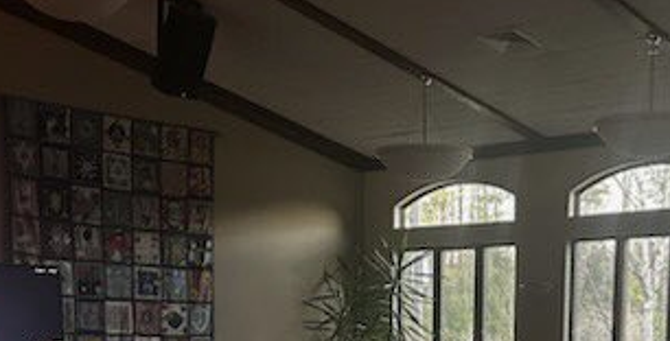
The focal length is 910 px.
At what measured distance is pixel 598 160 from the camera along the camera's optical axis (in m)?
8.97

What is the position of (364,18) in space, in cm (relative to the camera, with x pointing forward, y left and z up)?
(744, -25, 120)

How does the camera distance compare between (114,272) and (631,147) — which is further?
(114,272)

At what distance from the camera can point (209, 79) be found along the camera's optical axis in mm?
9279

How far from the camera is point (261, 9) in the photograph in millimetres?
7623

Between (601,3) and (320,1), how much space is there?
2.17m

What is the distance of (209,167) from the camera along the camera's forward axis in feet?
30.7

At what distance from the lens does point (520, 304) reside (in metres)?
9.46

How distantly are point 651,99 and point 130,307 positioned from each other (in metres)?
4.97

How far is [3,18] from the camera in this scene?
26.9ft

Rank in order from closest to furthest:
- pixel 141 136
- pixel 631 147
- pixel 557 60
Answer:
1. pixel 631 147
2. pixel 557 60
3. pixel 141 136

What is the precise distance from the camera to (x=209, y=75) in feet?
30.2

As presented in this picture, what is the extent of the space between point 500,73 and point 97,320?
4213 millimetres

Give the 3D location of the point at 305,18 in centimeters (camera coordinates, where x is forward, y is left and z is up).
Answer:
(764, 23, 122)

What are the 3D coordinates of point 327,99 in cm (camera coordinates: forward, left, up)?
(919, 6, 69)

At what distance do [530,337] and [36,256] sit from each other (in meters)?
4.90

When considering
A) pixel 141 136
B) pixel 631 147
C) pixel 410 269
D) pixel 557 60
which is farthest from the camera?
pixel 410 269

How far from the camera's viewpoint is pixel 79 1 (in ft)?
17.6

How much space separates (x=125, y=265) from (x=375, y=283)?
2929mm

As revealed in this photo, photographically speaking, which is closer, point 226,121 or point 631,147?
point 631,147

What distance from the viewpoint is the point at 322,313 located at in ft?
33.7

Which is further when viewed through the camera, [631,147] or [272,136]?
[272,136]

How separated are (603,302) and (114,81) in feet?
17.1
